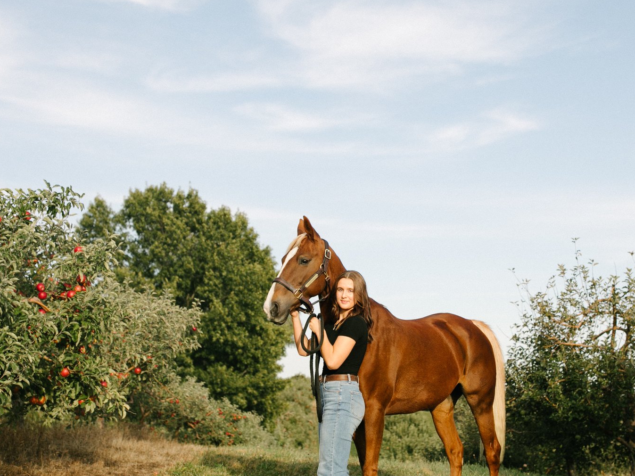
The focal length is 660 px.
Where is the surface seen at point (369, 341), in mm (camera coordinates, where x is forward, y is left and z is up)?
(7189, -571, -1116)

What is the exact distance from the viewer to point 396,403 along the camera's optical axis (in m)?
7.69

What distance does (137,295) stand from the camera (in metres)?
16.7

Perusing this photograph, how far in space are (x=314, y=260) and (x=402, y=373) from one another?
190 cm

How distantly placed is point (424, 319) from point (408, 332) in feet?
2.99

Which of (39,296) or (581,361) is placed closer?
(39,296)

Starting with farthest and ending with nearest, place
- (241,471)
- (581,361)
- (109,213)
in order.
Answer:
(109,213) → (581,361) → (241,471)

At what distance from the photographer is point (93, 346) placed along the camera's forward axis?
357 inches

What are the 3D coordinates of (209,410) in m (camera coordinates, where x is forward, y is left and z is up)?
(22.18, 3.50, -5.63)

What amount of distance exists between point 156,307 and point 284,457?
493cm

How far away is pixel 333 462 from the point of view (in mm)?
6430

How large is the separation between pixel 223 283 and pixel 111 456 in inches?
957

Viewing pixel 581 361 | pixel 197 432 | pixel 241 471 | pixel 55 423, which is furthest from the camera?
pixel 197 432

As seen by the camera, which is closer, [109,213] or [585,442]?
[585,442]

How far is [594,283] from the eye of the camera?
1723 centimetres

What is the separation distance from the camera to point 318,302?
274 inches

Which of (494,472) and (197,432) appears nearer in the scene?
(494,472)

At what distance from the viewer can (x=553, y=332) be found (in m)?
17.4

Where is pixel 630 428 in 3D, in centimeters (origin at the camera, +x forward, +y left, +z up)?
(1596, -766, -465)

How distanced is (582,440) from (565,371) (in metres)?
1.90

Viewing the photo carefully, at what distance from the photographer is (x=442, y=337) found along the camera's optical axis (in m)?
8.43

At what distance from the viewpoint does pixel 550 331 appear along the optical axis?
57.3 feet

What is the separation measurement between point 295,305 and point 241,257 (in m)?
30.3
